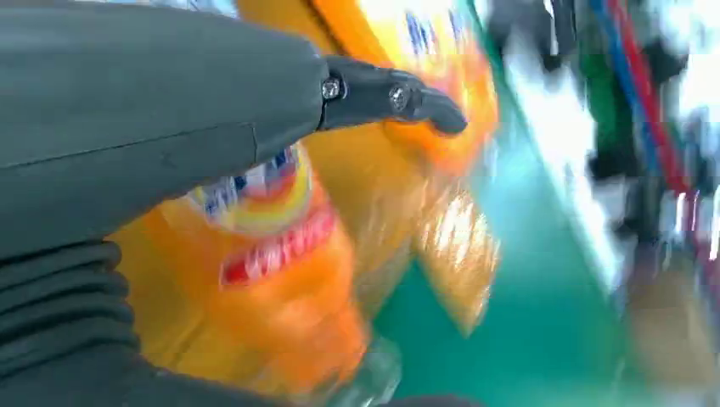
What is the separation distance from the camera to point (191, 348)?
0.642 ft

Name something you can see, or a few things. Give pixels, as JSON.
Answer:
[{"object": "blurred orange bottle", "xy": [272, 288]}]

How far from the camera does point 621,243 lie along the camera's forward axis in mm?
833

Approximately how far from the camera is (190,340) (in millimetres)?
196

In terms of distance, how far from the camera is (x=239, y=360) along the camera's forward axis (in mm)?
207
